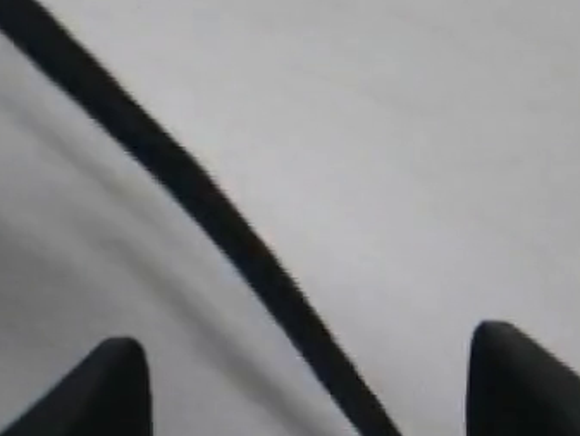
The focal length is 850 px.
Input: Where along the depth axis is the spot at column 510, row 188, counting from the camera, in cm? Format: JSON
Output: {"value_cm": 23.1}
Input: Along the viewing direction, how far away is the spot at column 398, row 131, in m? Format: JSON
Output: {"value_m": 0.215}
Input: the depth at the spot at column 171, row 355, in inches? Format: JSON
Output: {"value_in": 7.8}
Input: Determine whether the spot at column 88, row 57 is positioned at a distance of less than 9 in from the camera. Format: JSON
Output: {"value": true}
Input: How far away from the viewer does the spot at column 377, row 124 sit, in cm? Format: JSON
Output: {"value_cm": 21.2}
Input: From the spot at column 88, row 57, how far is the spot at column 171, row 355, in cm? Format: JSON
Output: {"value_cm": 7.1}
